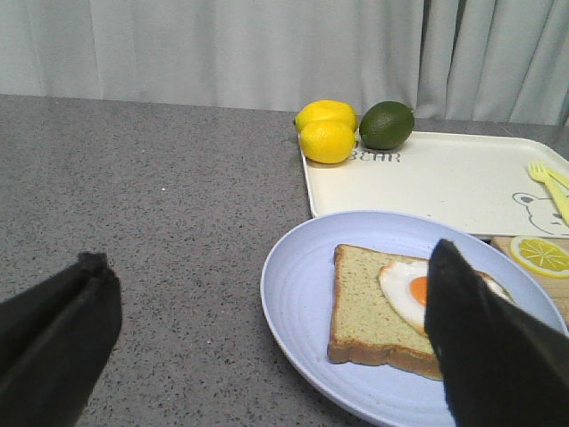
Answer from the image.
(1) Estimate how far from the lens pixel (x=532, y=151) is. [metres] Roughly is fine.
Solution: about 0.66 metres
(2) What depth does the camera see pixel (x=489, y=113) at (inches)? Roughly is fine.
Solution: about 30 inches
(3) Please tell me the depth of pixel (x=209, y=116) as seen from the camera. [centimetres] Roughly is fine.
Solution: about 69 centimetres
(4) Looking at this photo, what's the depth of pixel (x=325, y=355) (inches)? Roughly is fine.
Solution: about 12 inches
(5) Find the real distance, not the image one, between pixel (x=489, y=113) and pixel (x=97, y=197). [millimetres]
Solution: about 654 millimetres
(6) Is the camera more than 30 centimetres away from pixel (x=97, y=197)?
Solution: yes
